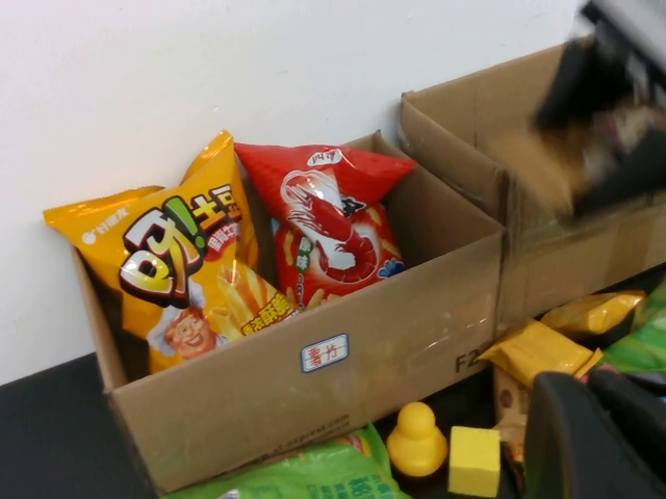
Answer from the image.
Q1. Of the red shrimp-snack bag at (x=333, y=222) and the yellow cube at (x=476, y=460), which is a longer way from the camera?
A1. the red shrimp-snack bag

Q2. Of the open cardboard box at (x=313, y=364) and the surface at (x=620, y=111), which is a longer way from the camera?
A2. the open cardboard box at (x=313, y=364)

Q3. Of the surface at (x=223, y=96) and the surface at (x=297, y=386), which is a longer way from the camera?
A3. the surface at (x=223, y=96)

Q4. Which of the two, the surface at (x=577, y=156) or the surface at (x=420, y=303), is further from the camera?
A4. the surface at (x=420, y=303)

Q5. the depth at the orange chip bag at (x=182, y=274)? A rough figure will do. Write numbers in words.
A5. fifty-one centimetres

Q6. How much distance separates the camera from the yellow duck at (x=416, y=442)? A rough figure will do. Write numbers in words.
A6. fifty centimetres

Q7. Judging from the image, how far is the yellow duck at (x=416, y=442) from the orange chip bag at (x=182, y=274)? A rough figure will do. Write numbers in words.
A7. twenty-three centimetres

